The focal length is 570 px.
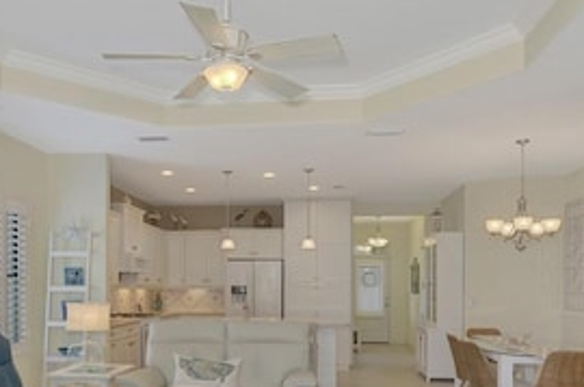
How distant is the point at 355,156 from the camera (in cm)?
630

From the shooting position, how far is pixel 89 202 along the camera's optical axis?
6164 mm

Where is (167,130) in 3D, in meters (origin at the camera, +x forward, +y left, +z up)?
(5.25, 1.16, 0.54)

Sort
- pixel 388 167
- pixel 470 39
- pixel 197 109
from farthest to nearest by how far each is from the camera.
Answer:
pixel 388 167
pixel 197 109
pixel 470 39

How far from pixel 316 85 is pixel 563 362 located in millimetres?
3068

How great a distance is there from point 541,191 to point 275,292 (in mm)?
4095

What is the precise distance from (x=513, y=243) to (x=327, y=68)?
4.69 m

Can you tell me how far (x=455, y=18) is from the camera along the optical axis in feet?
12.6

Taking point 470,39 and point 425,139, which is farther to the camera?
point 425,139

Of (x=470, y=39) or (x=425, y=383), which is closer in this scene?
(x=470, y=39)

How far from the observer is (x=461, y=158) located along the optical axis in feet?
21.6

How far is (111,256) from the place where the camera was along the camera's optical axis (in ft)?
21.0

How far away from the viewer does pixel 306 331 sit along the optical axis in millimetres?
5027

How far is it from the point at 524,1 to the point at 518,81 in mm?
687

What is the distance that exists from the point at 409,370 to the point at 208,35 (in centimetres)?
768

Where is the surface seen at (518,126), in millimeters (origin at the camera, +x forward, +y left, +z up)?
(5347, -1971, 536)

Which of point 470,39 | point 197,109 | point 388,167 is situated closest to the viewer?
point 470,39

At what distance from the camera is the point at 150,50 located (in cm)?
415

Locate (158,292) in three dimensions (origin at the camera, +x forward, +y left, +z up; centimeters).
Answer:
(922, 226, -171)

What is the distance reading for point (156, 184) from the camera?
8.16 meters

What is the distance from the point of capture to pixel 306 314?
350 inches

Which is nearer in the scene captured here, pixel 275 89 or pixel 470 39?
pixel 275 89

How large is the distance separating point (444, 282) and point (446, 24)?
5010 mm
